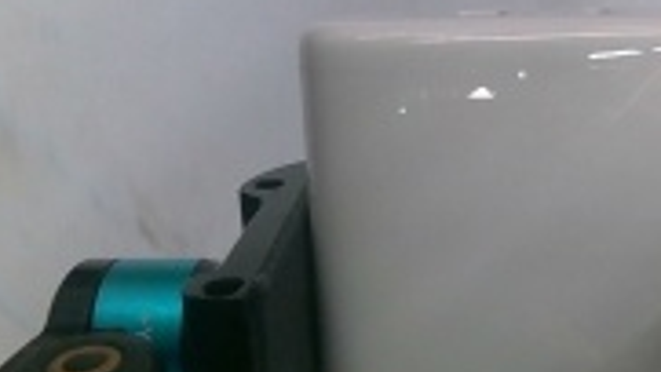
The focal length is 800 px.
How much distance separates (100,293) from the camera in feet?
0.297

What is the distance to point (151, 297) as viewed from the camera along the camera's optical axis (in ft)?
0.293

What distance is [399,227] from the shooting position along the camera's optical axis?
0.276 ft

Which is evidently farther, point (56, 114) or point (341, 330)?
point (56, 114)

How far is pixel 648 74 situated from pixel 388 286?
0.035 m

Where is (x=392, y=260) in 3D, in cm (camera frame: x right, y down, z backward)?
(0.7, 0.8, -8.5)

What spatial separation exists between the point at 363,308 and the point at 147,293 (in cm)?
2.3

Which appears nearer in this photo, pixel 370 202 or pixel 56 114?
pixel 370 202

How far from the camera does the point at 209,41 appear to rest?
28.7cm

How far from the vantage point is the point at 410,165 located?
0.272 feet

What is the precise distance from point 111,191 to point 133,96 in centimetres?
3.5

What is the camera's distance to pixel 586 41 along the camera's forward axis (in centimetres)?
7.8

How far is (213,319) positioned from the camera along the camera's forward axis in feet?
0.245

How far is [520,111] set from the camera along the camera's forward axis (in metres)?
0.079

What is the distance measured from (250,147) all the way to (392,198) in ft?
0.675

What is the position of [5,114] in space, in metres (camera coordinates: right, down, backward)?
(-0.113, -0.025, -0.301)

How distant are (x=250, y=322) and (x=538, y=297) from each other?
3.1cm

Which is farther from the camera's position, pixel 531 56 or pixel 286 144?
pixel 286 144

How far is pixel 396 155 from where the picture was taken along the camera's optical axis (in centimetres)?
8.3

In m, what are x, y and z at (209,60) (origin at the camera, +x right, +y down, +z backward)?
(-0.041, -0.044, -0.287)
